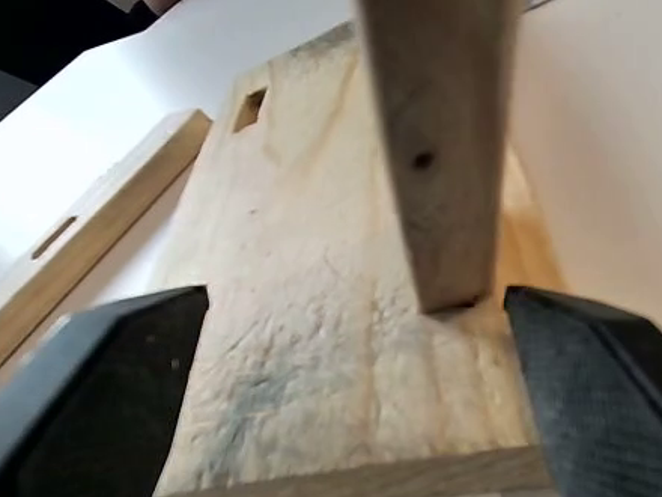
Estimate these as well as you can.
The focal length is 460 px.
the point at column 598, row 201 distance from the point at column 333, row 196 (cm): 8
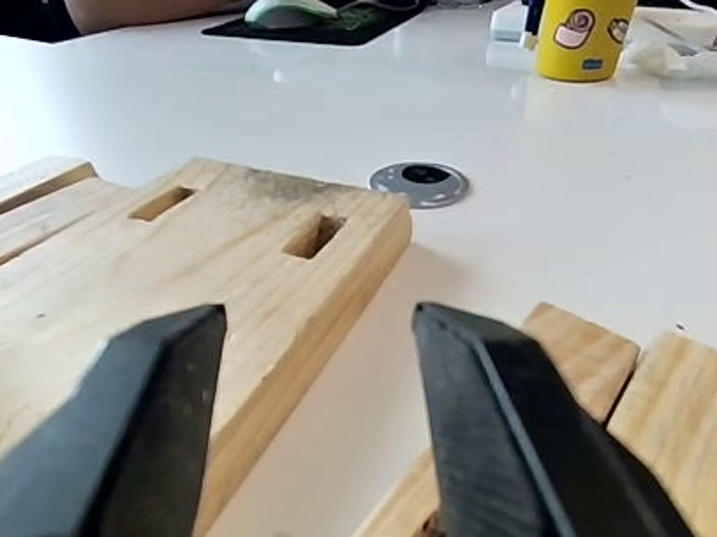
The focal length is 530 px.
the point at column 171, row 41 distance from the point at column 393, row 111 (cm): 41
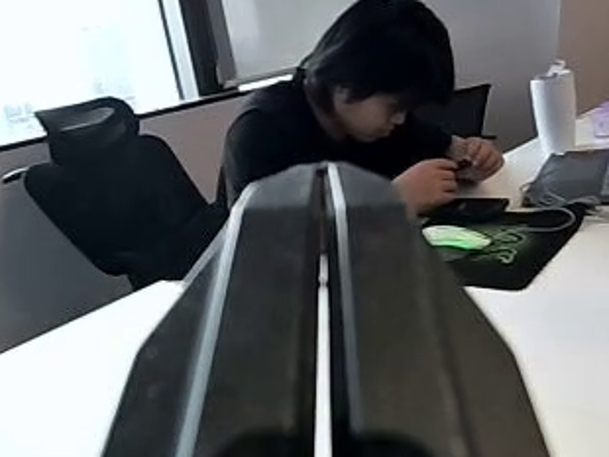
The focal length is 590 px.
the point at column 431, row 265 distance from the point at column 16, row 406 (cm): 64
